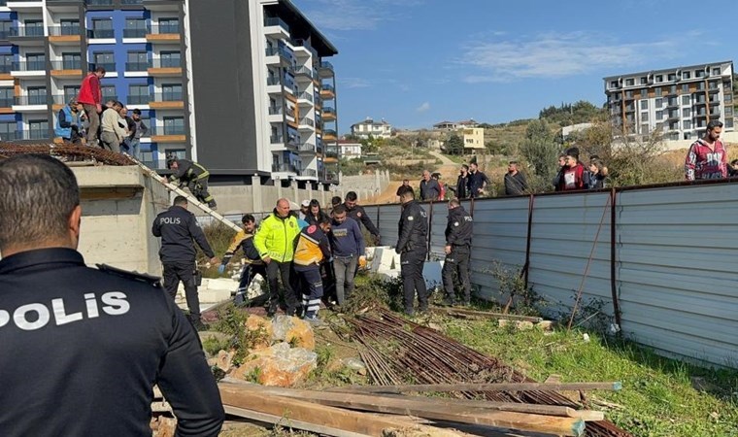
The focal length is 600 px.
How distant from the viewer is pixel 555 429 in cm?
408

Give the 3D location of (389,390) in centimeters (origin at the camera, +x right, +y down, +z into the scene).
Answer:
(20, 166, 575)

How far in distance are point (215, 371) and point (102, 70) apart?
7.86 m

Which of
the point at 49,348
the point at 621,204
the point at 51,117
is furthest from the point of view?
the point at 51,117

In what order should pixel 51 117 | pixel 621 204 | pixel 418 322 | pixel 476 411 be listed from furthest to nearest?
pixel 51 117 > pixel 418 322 > pixel 621 204 > pixel 476 411

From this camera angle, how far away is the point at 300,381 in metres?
6.62

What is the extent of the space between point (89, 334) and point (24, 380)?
0.19 meters

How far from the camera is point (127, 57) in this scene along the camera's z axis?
48.9 m

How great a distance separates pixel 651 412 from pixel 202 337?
571 cm

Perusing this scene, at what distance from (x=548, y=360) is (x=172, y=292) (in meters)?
5.49

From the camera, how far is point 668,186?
7.02 m

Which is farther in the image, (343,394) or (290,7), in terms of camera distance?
(290,7)

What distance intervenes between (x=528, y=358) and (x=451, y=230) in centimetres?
405

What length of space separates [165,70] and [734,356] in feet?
159

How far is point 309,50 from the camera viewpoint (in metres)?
60.8

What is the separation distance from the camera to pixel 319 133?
63.9 metres

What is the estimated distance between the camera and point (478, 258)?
1180 centimetres

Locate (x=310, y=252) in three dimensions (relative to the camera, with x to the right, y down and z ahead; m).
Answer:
(-0.96, 0.56, 9.77)

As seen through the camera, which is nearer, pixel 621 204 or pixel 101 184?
pixel 621 204

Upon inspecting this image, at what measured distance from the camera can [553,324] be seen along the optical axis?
8.59 metres

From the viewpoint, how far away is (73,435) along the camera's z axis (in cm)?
160

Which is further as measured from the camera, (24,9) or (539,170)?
(24,9)

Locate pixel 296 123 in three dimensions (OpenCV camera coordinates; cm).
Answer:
(-685, -896, 5653)
